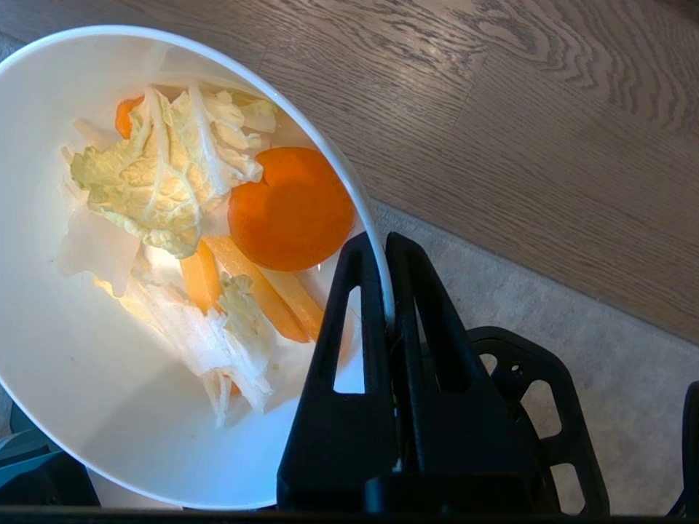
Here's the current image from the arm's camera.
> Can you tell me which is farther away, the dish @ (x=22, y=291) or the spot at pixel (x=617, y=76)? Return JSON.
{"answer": "spot at pixel (x=617, y=76)"}
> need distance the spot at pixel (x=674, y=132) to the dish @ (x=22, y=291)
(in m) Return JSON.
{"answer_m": 0.842}
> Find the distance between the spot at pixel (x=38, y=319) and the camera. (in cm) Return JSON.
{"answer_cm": 14.6}
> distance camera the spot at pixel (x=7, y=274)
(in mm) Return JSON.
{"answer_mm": 138}
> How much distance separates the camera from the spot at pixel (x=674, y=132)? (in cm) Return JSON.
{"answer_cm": 70.4}
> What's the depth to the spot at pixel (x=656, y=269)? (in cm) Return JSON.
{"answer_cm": 75.7}
